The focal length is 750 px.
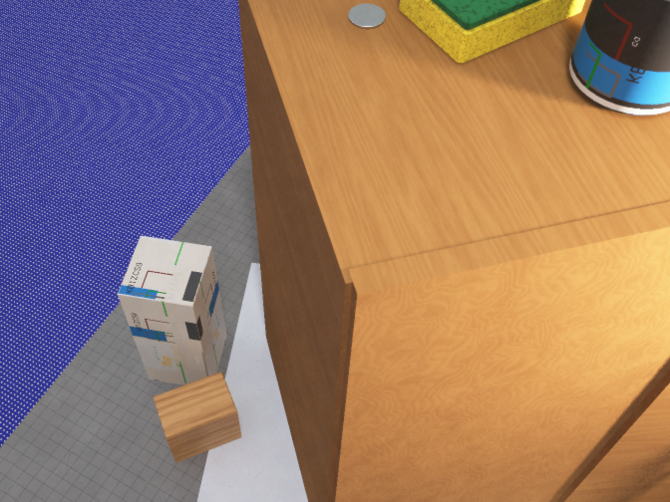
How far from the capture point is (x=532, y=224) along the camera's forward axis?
0.37 m

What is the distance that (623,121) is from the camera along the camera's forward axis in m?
0.41

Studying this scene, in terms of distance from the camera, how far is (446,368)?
43.5 cm

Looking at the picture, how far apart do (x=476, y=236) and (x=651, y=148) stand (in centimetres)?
11.5

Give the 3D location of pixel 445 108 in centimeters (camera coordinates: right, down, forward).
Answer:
(6.1, -7.9, 41.7)

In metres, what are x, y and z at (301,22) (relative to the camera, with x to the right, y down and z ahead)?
(-0.021, -0.140, 0.458)

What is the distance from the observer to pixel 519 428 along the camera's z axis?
55.9cm

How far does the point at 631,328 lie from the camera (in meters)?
0.46

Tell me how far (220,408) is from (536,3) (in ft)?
1.66

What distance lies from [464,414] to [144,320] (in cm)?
37.0

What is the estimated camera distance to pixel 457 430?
52.6 centimetres

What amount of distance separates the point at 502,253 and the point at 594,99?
0.386 ft

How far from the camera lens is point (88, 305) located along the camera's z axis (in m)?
1.68

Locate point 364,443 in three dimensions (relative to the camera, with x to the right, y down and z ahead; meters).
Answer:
(0.019, 0.128, 0.499)

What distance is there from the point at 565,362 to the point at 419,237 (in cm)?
17.2

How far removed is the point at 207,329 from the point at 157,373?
10.4 cm

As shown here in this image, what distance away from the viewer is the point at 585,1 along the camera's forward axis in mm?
478

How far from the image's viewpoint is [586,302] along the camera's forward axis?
0.41m
